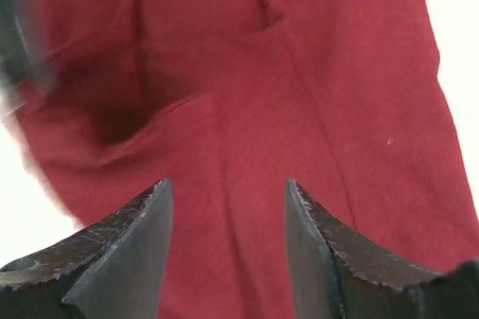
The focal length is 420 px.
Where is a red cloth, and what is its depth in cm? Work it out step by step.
Position in the image: (241, 36)
Endpoints: (42, 168), (436, 78)
Span in the image = √((436 − 42)² + (168 − 78)²) = 404 px
Physical span ≈ 26.5 cm
Depth = focal length × physical span / span in the image = 420 × 26.5 / 404 = 27.5 cm
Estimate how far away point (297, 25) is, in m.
0.269
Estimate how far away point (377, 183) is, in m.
0.283
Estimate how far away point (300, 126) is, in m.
0.277
